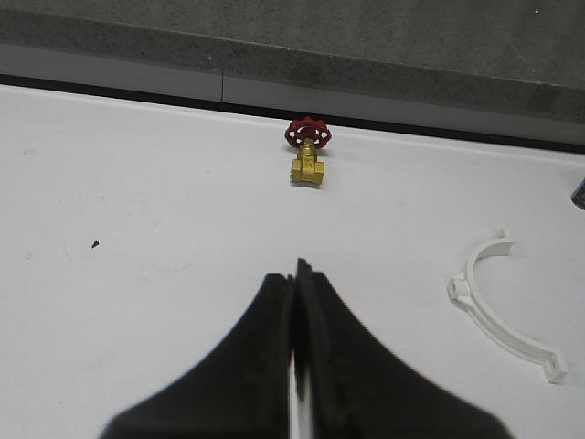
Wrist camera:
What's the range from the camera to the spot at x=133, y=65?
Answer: 53.1 cm
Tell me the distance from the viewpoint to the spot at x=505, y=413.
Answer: 33.6 cm
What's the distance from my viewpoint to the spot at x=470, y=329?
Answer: 38.6 cm
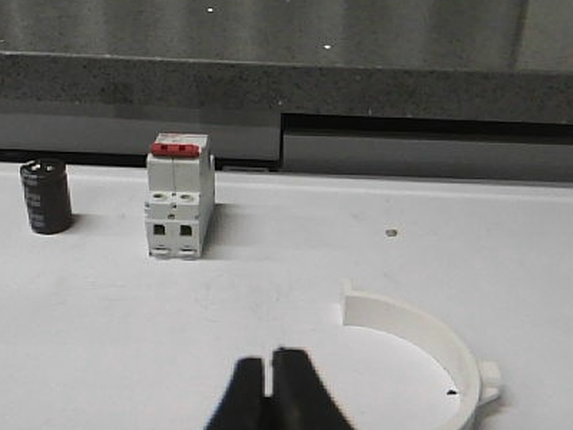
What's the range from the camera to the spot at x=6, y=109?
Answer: 56.6 cm
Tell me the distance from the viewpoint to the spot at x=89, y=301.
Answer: 42.6 cm
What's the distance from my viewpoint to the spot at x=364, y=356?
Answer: 39.2 cm
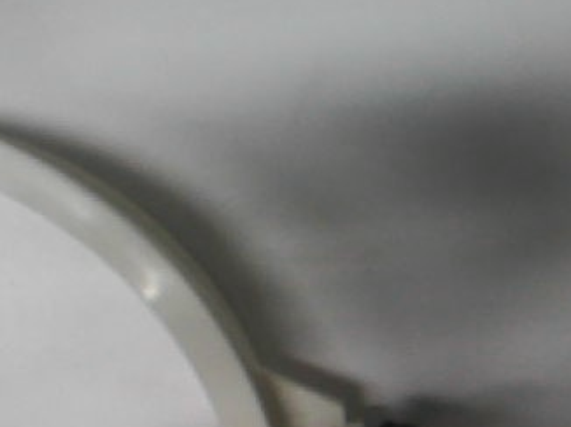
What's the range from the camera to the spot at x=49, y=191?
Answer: 10.9 cm
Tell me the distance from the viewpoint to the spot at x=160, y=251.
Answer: 10.8 cm
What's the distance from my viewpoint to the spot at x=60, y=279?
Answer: 13.3 cm
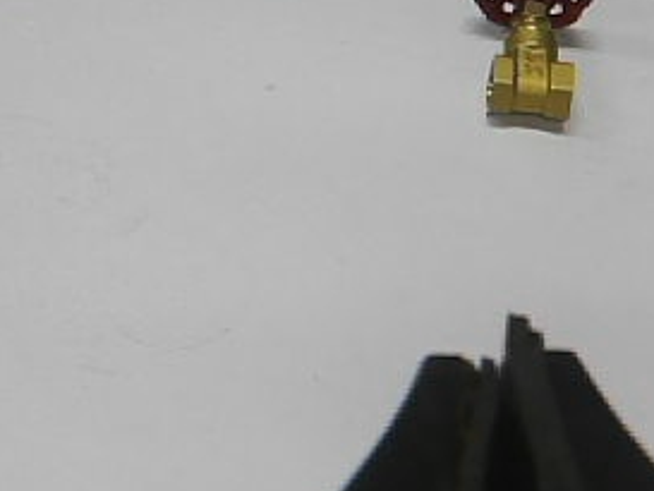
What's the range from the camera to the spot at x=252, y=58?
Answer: 50.2 cm
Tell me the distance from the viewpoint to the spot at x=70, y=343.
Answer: 40.1 cm
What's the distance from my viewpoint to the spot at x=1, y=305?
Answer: 41.1 cm
